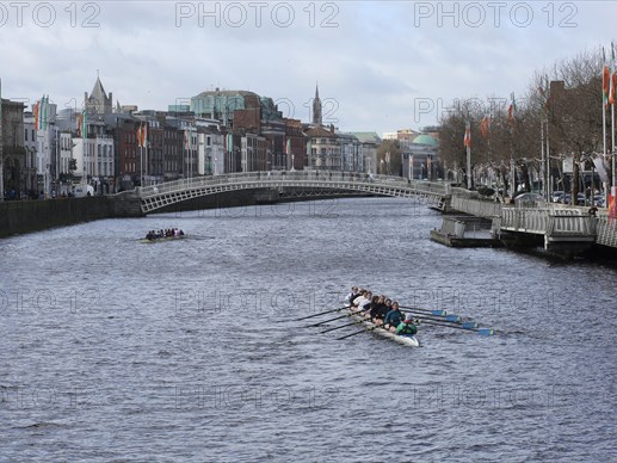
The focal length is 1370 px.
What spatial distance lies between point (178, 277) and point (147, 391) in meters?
30.0

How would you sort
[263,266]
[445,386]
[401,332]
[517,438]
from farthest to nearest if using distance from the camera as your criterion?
[263,266] > [401,332] > [445,386] > [517,438]

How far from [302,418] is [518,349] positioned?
10.8 m

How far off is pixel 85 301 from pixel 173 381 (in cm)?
1893

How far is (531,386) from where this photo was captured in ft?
111

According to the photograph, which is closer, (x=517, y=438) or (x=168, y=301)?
(x=517, y=438)

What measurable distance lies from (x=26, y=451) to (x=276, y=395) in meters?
7.07

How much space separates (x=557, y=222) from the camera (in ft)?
213

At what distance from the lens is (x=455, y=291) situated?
180ft

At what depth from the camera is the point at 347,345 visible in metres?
40.7

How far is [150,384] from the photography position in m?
34.5

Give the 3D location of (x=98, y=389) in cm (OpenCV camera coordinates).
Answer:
(-522, 393, 3391)

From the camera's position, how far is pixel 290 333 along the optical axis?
43028 millimetres

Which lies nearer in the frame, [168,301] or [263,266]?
[168,301]

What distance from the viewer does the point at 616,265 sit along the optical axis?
6226 centimetres

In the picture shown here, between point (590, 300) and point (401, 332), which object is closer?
point (401, 332)

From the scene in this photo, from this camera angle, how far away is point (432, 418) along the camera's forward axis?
30785mm

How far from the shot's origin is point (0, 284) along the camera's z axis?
58754mm

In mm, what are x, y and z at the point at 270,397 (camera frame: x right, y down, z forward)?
(-916, 3991, 32741)

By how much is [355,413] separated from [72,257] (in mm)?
46779

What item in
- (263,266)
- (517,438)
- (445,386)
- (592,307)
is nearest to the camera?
(517,438)

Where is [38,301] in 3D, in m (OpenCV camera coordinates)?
(-10.50, 2.72, 53.07)

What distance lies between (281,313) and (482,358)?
471 inches
